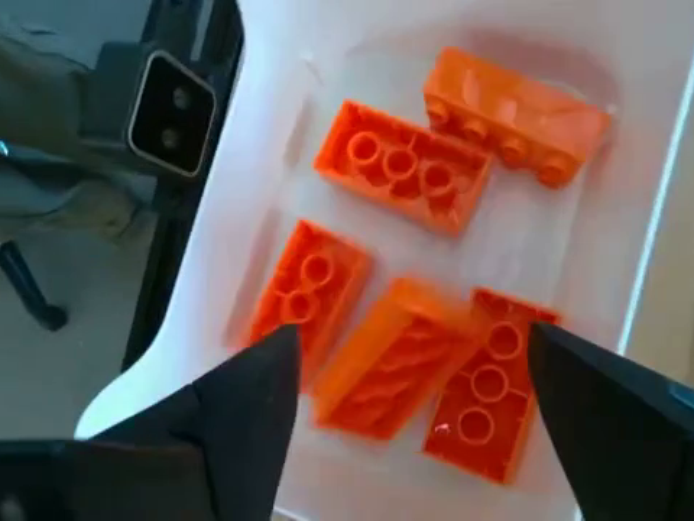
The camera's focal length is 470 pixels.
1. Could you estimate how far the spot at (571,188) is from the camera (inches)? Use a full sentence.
From the viewpoint of this photo, the spot at (571,188) is 7.3 in away.
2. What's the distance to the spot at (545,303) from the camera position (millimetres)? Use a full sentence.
From where the picture was taken, the spot at (545,303) is about 184 mm away.
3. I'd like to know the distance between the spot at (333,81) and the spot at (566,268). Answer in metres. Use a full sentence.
The 3D distance between the spot at (333,81) and the spot at (566,268) comes to 0.130 m.
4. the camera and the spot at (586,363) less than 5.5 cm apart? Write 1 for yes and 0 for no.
0
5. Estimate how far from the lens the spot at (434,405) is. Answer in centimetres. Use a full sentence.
The spot at (434,405) sits 18.3 cm from the camera.
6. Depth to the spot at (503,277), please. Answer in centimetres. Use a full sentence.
From the viewpoint of this photo, the spot at (503,277) is 18.9 cm away.
